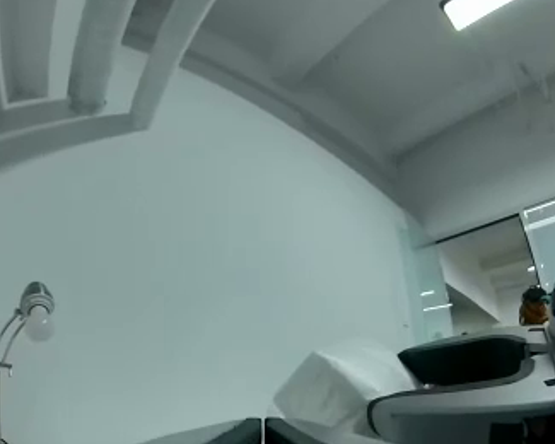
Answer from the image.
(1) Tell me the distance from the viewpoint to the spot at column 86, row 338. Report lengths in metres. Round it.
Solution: About 0.5 m
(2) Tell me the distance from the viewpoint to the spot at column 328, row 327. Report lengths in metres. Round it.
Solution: About 1.1 m
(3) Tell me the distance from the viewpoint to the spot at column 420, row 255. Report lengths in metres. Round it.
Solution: About 2.2 m
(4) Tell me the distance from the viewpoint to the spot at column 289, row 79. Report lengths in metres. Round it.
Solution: About 2.2 m
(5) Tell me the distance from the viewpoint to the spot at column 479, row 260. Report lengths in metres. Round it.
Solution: About 4.5 m
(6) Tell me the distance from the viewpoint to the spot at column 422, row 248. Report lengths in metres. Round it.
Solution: About 2.3 m
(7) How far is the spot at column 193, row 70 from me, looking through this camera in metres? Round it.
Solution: About 1.5 m
